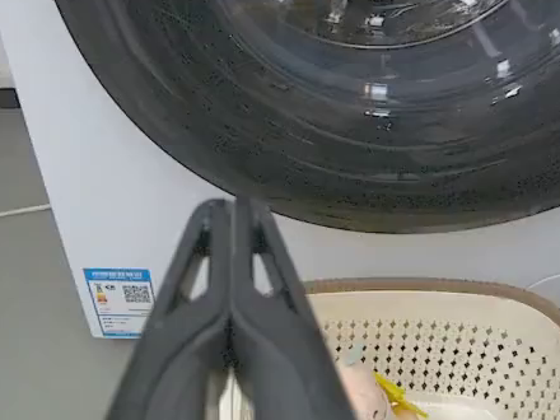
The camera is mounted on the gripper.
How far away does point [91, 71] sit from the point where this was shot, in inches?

18.6 inches.

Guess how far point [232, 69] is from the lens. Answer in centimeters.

45.3 centimeters.

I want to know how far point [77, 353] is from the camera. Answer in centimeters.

71.8 centimeters.

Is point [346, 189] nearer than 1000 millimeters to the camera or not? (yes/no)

Yes.

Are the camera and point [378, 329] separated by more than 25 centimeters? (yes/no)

Yes.

